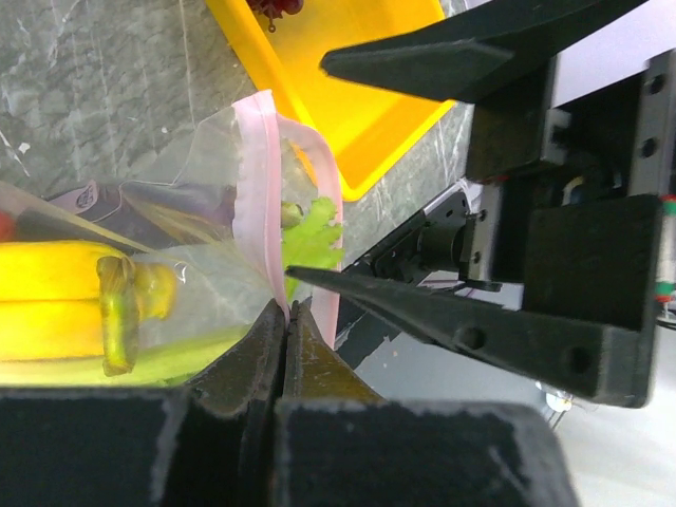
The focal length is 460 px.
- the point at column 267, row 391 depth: 78 millimeters
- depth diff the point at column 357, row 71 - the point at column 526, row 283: 27 millimeters
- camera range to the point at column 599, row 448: 1311 millimeters
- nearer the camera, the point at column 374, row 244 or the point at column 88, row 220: The point at column 88, row 220
